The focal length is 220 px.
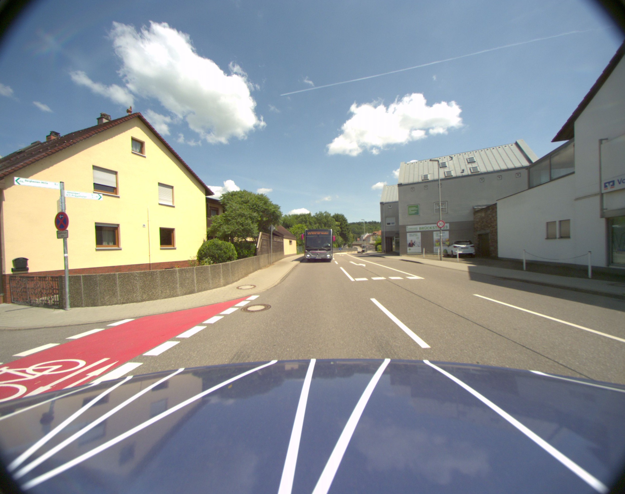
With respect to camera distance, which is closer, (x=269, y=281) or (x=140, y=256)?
(x=269, y=281)

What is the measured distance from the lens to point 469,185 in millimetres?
22876

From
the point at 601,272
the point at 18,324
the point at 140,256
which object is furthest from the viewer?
the point at 140,256

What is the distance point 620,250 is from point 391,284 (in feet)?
30.3

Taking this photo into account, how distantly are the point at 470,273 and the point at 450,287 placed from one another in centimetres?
445

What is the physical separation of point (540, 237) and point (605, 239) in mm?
3787

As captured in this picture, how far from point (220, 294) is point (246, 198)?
28.8 feet

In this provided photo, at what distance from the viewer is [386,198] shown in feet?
124

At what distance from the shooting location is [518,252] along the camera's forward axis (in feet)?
47.3

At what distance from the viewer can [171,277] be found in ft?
23.8

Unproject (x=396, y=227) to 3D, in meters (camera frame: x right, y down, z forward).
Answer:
(13.63, -3.59, 36.17)

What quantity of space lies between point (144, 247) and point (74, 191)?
148 inches

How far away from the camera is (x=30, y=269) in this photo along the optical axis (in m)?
8.52

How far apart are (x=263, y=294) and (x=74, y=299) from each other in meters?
5.66

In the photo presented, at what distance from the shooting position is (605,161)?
28.4ft

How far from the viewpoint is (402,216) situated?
2595 centimetres

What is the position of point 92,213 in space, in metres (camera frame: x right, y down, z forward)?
(-10.35, -1.70, 10.29)

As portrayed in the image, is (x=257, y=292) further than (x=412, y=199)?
No

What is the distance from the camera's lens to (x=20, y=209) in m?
8.29

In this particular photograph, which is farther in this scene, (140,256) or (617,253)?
(140,256)

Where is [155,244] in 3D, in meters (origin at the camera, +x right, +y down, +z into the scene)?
(-9.29, -0.30, 12.92)

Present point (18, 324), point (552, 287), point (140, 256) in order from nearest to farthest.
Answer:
point (18, 324)
point (552, 287)
point (140, 256)

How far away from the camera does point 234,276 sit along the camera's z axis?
9492 millimetres
